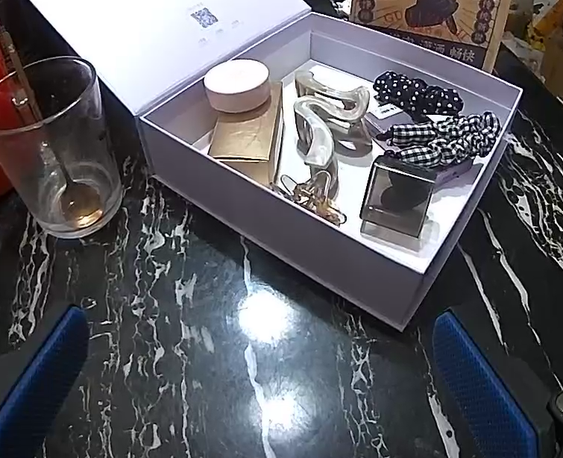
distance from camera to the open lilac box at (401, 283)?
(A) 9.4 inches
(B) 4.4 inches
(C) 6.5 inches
(A) 9.4 inches
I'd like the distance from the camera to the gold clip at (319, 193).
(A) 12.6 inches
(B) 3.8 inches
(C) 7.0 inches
(A) 12.6 inches
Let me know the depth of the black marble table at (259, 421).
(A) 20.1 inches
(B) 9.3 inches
(B) 9.3 inches
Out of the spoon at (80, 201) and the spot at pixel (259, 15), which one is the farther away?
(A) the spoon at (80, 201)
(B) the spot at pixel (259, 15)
(B) the spot at pixel (259, 15)
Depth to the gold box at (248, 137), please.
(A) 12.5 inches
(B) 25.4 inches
(A) 12.5 inches
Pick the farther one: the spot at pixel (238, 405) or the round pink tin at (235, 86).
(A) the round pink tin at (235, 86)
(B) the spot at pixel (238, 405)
(A) the round pink tin at (235, 86)
